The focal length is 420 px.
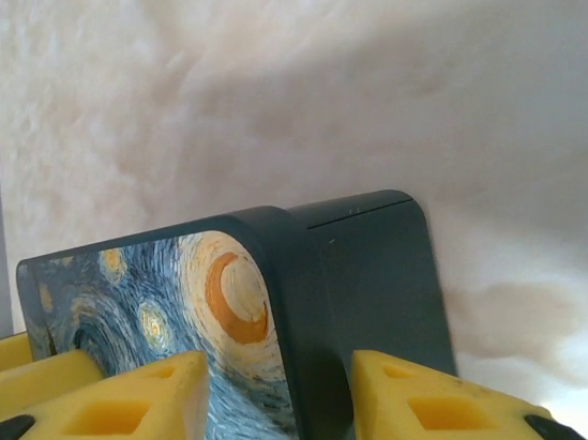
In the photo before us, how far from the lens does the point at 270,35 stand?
17.3 cm

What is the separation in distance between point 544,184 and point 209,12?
160 millimetres

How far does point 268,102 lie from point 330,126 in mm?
34

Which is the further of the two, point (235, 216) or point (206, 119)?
point (206, 119)

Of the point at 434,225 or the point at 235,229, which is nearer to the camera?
the point at 235,229

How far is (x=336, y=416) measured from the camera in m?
0.087

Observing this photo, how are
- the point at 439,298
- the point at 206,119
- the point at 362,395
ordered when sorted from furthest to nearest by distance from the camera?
the point at 206,119 → the point at 439,298 → the point at 362,395

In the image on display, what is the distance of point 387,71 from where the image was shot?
143mm

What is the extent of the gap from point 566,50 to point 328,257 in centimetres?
8.3

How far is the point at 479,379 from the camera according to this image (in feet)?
0.452

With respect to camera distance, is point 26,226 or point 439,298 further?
point 26,226

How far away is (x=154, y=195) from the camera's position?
24.8 cm

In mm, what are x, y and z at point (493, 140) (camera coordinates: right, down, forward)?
(58, -23, 125)

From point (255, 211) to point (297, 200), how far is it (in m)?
0.086

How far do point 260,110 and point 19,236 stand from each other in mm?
374

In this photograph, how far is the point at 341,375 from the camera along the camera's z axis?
0.298 ft

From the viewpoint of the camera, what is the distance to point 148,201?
9.96 inches

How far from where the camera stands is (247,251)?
84mm

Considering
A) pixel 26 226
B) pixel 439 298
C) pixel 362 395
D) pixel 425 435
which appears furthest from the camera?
pixel 26 226

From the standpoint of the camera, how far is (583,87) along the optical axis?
4.31 inches

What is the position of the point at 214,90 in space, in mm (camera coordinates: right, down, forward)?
(-38, -63, 200)

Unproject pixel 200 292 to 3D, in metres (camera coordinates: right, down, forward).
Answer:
(-0.021, 0.017, 0.096)
